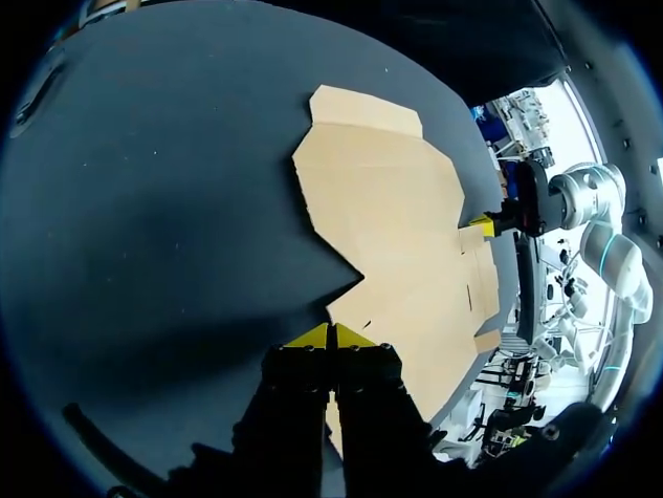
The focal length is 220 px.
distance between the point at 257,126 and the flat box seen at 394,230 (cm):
15
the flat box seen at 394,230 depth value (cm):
20
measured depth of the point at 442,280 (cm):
24
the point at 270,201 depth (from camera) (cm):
14
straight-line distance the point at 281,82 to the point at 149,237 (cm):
17
